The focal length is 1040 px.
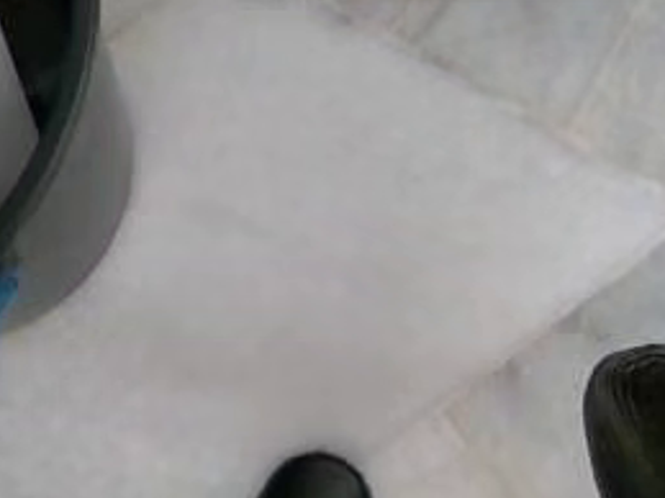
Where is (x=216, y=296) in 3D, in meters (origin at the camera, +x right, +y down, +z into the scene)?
(-0.073, 0.029, 0.637)

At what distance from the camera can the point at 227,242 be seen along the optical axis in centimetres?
64.0

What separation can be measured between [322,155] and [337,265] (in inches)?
2.69

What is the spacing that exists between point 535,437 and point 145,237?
0.869ft

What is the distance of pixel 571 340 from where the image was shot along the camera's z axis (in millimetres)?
642

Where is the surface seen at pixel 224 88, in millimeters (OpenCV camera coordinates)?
(-69, -100, 648)

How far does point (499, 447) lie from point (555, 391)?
4.7cm

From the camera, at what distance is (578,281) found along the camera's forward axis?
2.118 ft

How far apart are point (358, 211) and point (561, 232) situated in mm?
120

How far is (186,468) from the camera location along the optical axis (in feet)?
2.06

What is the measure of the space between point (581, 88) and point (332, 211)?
0.16 meters

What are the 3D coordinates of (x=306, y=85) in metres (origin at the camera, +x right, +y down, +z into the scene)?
(-0.019, -0.100, 0.649)

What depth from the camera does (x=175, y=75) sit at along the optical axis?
647 mm

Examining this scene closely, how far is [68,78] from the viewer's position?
0.37 m

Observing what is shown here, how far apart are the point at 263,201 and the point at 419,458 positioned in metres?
0.18

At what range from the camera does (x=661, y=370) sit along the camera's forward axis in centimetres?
9.7

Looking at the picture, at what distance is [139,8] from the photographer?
25.62 inches

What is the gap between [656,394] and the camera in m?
0.10
